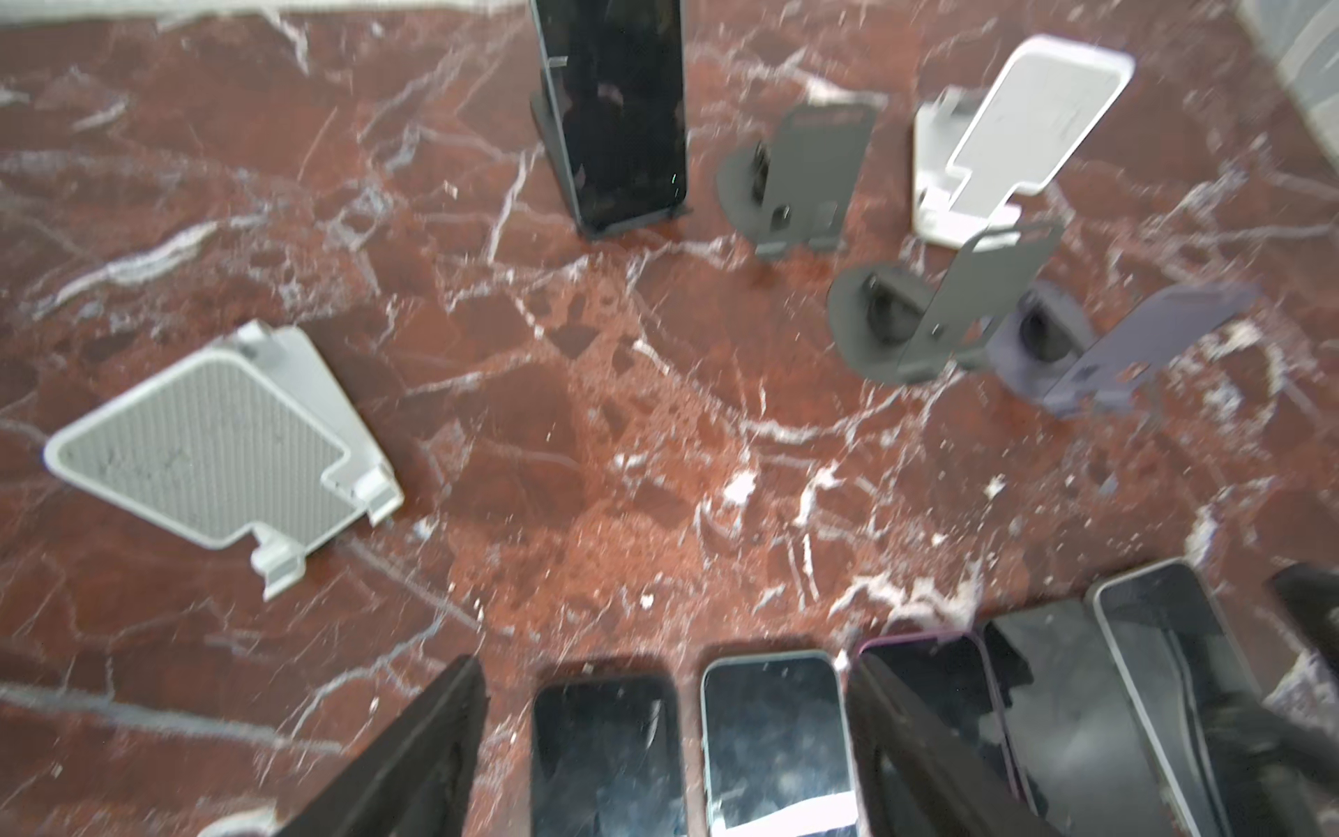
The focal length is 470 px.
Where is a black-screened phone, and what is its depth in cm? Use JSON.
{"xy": [611, 50], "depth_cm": 22.6}
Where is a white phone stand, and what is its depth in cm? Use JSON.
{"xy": [992, 146], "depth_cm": 28.6}
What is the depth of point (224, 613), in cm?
23.0
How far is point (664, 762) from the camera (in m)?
0.226
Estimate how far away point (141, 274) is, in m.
0.273
